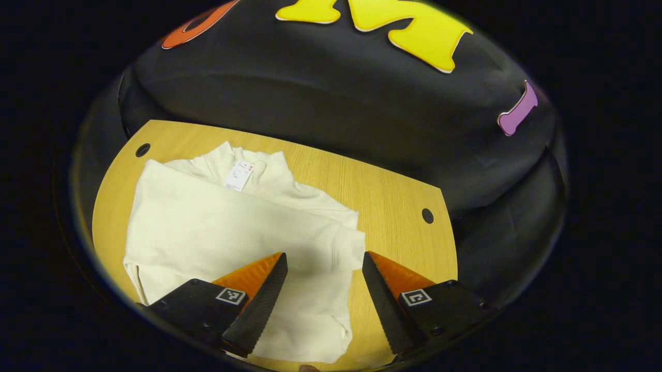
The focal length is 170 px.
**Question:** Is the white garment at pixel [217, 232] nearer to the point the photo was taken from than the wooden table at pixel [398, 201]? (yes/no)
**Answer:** Yes

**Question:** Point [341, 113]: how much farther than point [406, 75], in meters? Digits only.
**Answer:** 0.106

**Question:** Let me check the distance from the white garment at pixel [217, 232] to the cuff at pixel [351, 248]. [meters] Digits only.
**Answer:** 0.254

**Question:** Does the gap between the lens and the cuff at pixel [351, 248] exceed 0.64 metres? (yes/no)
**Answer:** No

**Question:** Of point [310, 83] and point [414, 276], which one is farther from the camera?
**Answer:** point [310, 83]

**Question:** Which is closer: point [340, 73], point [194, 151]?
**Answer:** point [340, 73]

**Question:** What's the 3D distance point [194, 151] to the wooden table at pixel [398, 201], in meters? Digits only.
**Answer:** 0.559

